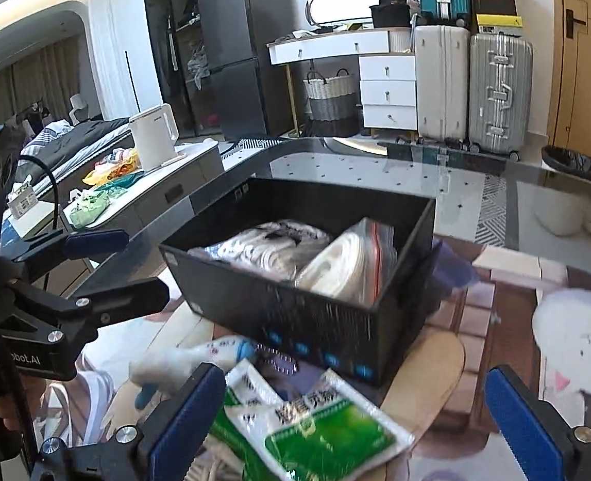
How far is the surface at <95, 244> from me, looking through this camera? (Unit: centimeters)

21.4

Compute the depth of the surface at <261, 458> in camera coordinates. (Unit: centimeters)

12.0

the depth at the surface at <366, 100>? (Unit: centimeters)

180.0

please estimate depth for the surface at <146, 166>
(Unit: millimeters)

1091

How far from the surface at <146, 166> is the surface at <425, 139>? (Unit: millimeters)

1515

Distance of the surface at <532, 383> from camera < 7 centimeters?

No

